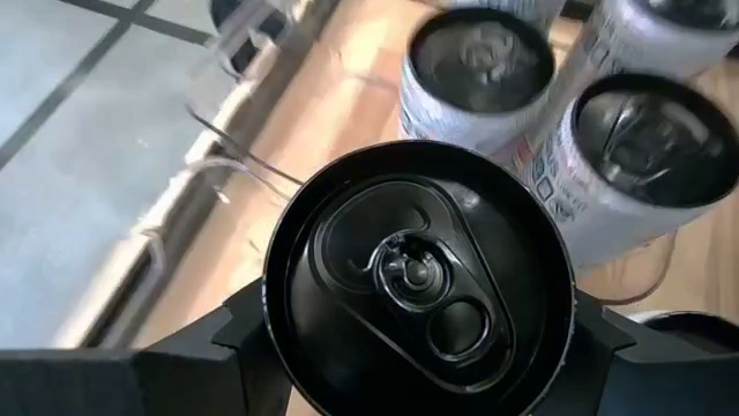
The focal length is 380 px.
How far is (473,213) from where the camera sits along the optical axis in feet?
0.27

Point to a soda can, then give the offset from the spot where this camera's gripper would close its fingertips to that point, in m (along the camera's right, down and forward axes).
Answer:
(416, 277), offset (-0.001, -0.006, -0.033)

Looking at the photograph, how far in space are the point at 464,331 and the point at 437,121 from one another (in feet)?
0.33

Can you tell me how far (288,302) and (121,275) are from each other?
0.744ft

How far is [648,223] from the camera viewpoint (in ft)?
0.41

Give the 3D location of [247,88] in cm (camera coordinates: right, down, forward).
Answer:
(-10.5, -10.4, 31.6)

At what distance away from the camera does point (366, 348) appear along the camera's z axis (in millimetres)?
74

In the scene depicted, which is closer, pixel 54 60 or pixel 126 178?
pixel 126 178

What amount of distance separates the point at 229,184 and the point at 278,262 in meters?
0.23

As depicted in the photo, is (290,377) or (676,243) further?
(676,243)

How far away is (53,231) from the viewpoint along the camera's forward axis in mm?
1197

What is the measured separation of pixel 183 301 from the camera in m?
0.26

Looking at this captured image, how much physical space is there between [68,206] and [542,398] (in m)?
1.57

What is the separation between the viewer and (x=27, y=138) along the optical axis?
1.35 metres

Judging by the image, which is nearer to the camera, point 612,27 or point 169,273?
point 612,27

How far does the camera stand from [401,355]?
0.241 feet

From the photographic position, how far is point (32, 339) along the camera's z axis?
105.0 centimetres

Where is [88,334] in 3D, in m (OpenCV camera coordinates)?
(-0.180, 0.078, 0.234)
